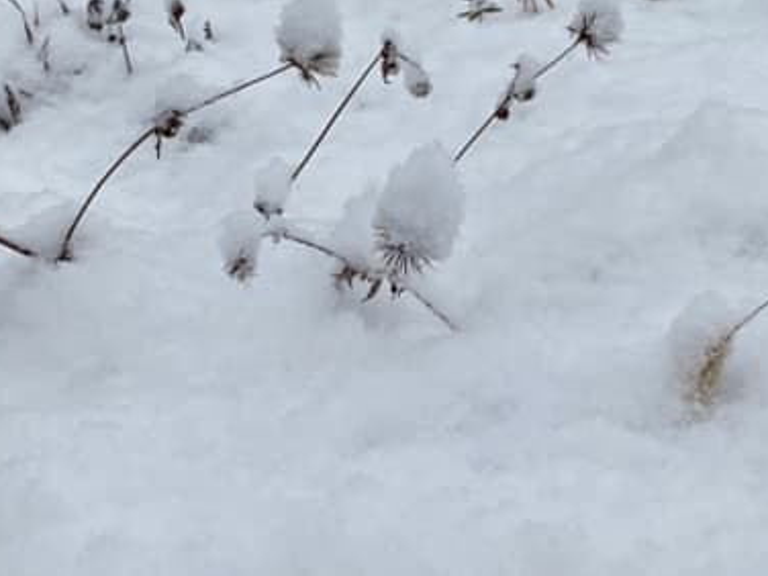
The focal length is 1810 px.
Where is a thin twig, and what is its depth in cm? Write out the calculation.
Location: (370, 274)
Edge pixels: (280, 231), (456, 323)
Size in pixels = sqrt((456 - 280)^2 + (323 - 231)^2) = 199 px
Physical size: about 8.0 cm
Distance from the camera = focal length * physical size / size in pixels = 1810 * 8.0 / 199 = 72.8 cm
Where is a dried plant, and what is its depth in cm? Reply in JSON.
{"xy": [530, 72], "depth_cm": 83.7}
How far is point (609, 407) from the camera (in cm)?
66.7
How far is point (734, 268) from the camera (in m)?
0.73
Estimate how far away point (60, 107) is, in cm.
106.8
